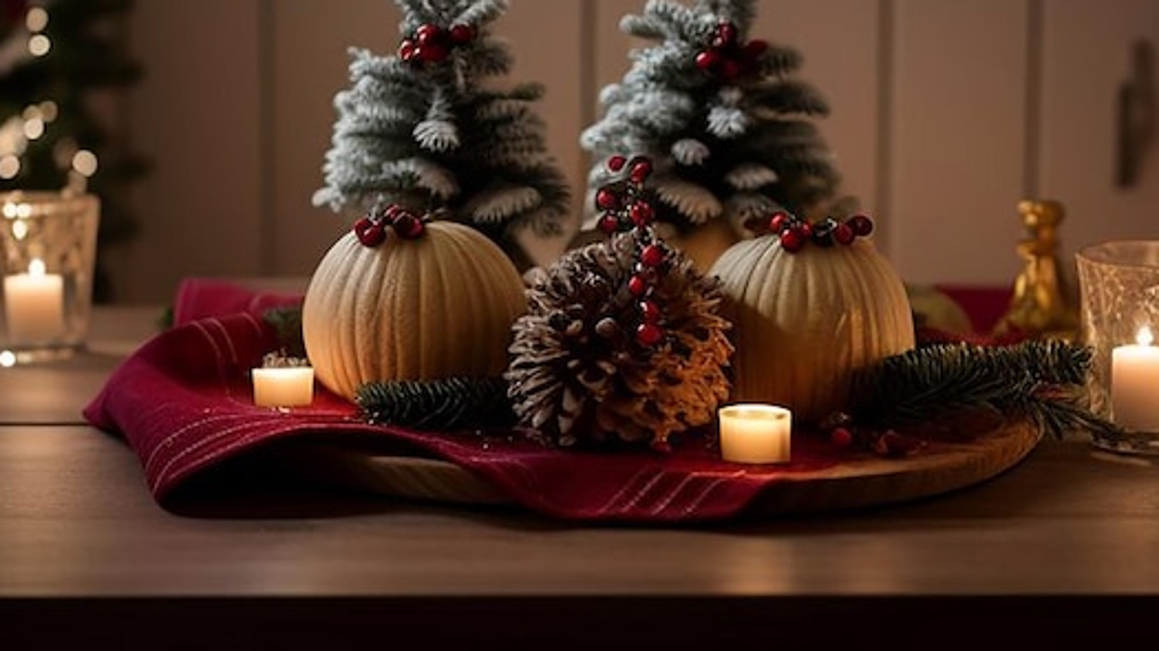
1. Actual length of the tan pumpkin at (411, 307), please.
0.12 m
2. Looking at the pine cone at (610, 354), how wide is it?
0.12 m
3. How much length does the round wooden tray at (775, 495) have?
0.37 m
